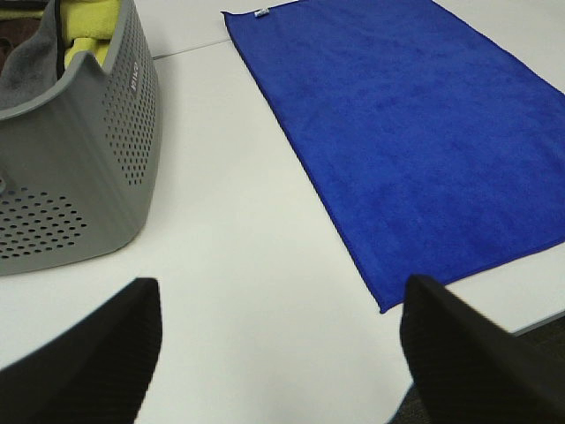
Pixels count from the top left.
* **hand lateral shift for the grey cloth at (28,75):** 10.0 inches left
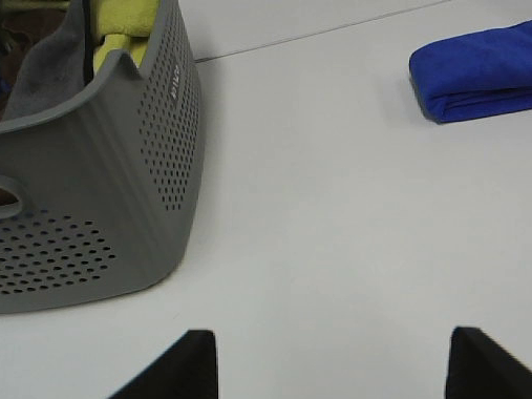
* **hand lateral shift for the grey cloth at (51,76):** 9.3 inches left
